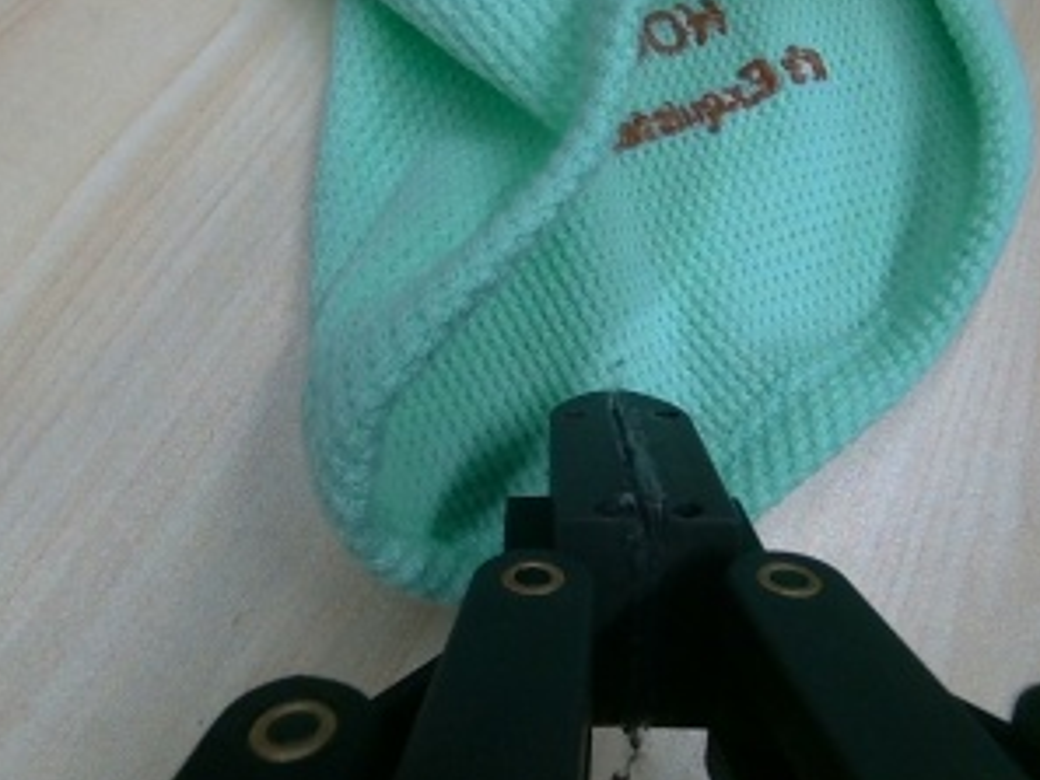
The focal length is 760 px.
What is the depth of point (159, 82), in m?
0.12
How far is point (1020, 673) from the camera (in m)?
0.12
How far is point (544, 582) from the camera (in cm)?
7.2
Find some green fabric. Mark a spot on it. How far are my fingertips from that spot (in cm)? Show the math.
Where the fingertips would meet: at (611, 460), depth ≈ 11.4 cm
Green fabric: at (635, 211), depth ≈ 10.9 cm
Ahead = object depth − fingertip depth = 10.9 − 11.4 = -0.5 cm
Right of the fingertips ≈ 0.3 cm
Down from the fingertips ≈ -3.6 cm
Distance = √(ahead² + right² + down²) = √((-0.5)² + 0.3² + (-3.6)²) = 3.6 cm
